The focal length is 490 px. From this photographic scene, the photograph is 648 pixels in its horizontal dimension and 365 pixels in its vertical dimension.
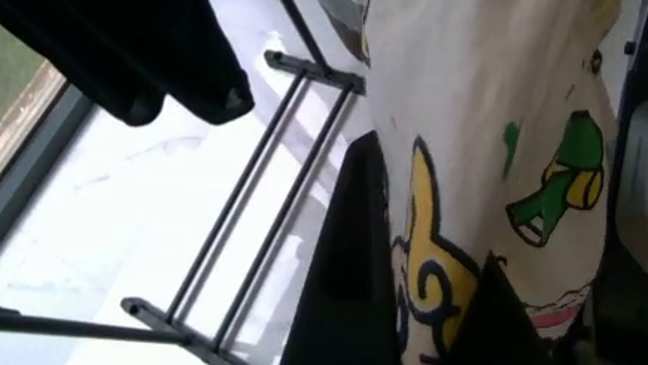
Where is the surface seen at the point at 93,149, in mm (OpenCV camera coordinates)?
(-668, -97, 1443)

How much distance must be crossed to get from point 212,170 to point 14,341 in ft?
2.14

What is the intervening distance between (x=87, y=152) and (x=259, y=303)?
72.7 cm

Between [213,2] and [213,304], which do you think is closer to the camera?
[213,304]

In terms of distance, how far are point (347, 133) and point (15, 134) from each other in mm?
969

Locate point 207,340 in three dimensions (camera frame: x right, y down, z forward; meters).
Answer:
(-0.256, 0.350, 1.109)

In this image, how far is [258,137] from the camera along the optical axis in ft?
4.23

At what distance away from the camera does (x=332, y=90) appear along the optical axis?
4.167ft

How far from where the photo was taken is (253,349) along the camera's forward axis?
3.572ft

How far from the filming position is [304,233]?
115.4 centimetres

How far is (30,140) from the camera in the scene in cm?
145.1

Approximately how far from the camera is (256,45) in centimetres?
137.9

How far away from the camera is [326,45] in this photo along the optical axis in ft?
4.32

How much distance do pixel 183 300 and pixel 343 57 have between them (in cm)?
73.0

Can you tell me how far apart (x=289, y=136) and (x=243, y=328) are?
18.80 inches

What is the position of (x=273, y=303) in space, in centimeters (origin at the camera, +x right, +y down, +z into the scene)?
(-11.2, 27.0, 111.4)

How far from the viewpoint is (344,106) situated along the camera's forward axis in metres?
1.24

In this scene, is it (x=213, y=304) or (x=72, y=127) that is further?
(x=72, y=127)

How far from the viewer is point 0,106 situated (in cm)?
137.3

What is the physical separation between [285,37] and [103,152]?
61.8cm
